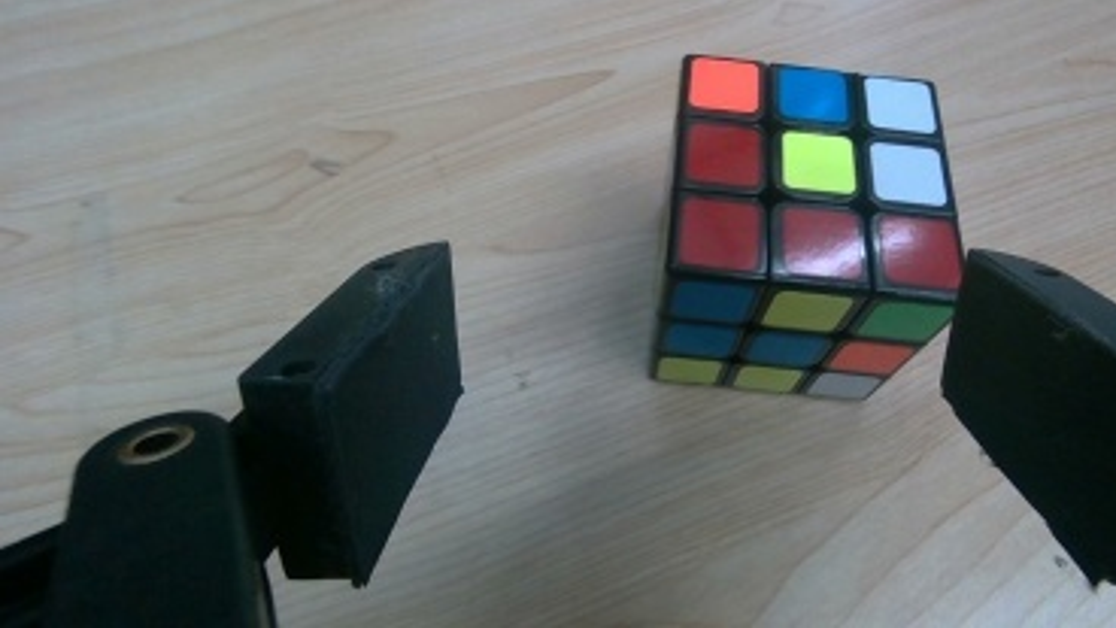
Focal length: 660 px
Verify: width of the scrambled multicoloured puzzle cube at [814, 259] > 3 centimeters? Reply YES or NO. YES
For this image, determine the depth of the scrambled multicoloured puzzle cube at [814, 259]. ~4.8 inches
